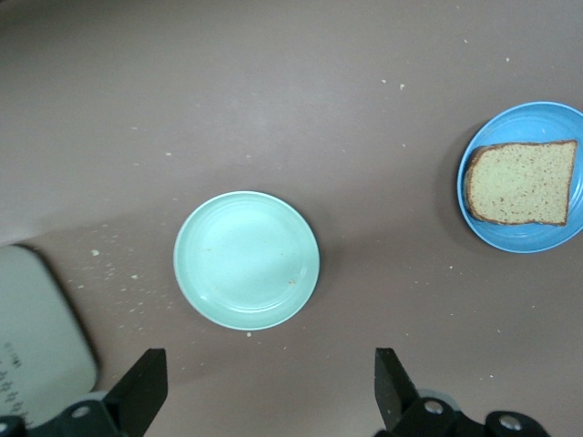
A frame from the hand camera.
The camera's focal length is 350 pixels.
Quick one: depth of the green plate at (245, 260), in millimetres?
500 mm or so.
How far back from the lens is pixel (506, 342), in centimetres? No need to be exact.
The camera is 52 cm from pixel (506, 342).
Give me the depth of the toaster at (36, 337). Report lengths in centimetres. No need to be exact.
44 cm or so.
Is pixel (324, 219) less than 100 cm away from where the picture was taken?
Yes.
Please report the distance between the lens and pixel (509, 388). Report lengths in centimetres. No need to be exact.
Somewhere near 54 cm.
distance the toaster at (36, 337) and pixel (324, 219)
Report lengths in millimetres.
Straight line: 398 mm.
